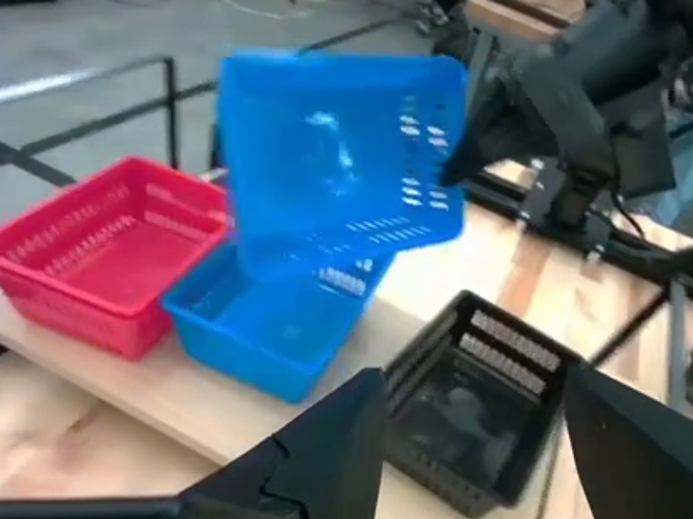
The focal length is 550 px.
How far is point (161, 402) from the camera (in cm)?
34.9
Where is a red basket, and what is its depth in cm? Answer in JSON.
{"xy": [86, 259], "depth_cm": 40.9}
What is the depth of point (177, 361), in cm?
37.2
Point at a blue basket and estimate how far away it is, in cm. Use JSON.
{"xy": [343, 123], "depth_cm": 32.2}
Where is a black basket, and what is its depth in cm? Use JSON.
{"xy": [477, 373], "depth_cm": 45.2}
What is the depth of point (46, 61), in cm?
242.6
